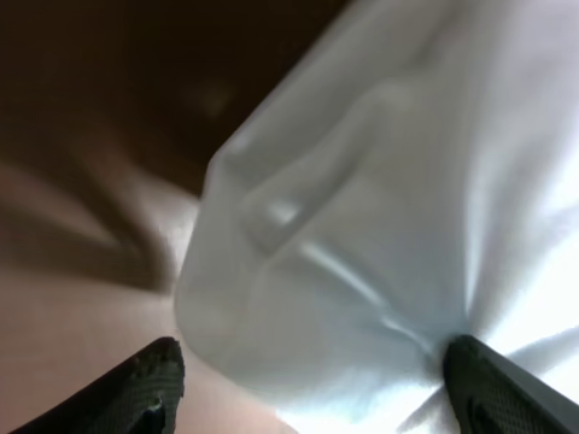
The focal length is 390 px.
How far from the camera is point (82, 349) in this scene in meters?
0.111

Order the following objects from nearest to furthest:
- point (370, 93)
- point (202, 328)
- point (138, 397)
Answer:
1. point (138, 397)
2. point (370, 93)
3. point (202, 328)

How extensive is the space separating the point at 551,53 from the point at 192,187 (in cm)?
9.9

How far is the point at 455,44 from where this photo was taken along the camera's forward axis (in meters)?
0.093

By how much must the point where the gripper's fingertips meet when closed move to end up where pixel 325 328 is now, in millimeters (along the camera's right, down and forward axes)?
(4, -4, 11)

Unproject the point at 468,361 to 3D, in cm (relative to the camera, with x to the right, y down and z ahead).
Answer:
(3.8, 3.1, 8.1)

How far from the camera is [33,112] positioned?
3.20 inches

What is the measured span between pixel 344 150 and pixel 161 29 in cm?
4.8

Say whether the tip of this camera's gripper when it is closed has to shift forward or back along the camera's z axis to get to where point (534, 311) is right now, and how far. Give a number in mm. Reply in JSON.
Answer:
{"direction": "forward", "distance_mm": 26}

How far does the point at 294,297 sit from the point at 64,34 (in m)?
0.077

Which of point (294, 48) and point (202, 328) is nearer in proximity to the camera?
point (294, 48)

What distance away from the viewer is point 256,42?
3.31 inches

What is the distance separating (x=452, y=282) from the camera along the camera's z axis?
104 mm

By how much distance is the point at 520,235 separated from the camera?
0.113 m

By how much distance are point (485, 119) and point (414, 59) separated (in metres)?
0.027

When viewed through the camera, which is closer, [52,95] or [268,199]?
[52,95]

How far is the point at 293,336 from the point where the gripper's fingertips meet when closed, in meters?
0.015

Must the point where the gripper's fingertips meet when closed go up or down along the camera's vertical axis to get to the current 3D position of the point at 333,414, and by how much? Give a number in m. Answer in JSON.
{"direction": "down", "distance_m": 0.022}

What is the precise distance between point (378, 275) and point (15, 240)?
8.7 cm

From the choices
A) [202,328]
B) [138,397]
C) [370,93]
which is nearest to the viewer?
[138,397]

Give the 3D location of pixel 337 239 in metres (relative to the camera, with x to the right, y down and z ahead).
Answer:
(0.013, 0.006, 0.102)

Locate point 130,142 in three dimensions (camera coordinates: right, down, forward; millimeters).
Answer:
(-35, -16, 88)

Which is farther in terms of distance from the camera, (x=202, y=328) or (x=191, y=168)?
(x=202, y=328)

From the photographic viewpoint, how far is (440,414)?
10.2 cm

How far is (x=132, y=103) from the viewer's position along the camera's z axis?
0.277 ft

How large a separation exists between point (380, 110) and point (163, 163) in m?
0.054

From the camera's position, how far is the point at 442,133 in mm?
101
